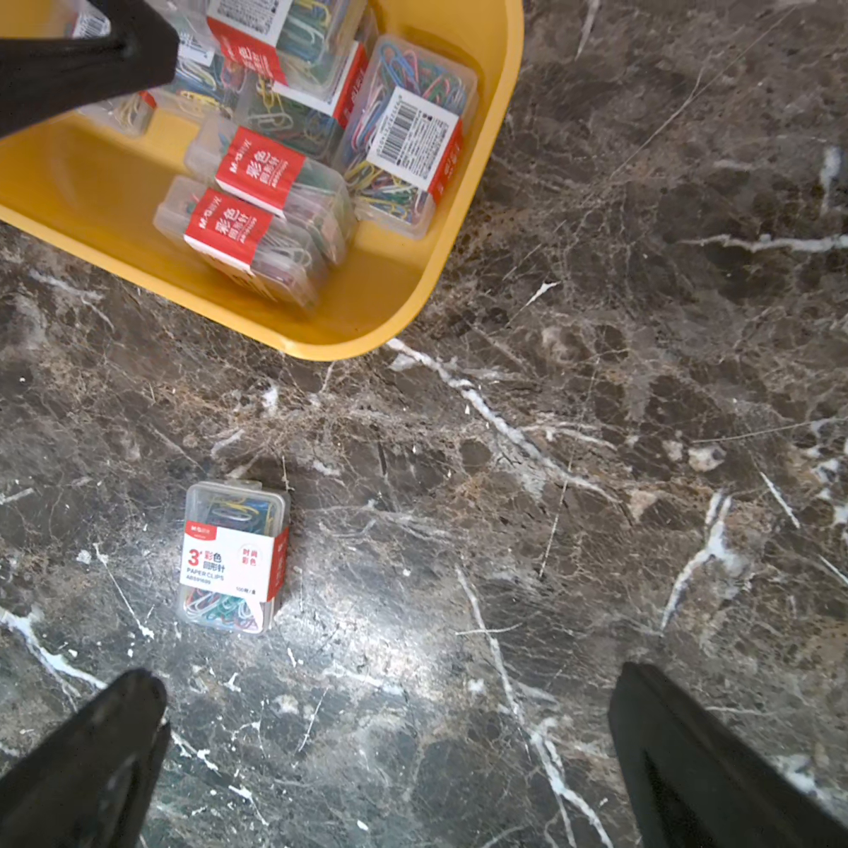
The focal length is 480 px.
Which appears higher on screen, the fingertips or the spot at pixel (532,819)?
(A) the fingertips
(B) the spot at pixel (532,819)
A
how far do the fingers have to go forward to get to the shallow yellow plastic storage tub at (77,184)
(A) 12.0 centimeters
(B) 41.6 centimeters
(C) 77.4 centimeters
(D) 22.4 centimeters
D
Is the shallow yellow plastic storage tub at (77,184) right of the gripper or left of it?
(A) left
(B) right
A
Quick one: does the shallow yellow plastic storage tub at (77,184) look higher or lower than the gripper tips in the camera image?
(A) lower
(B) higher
B
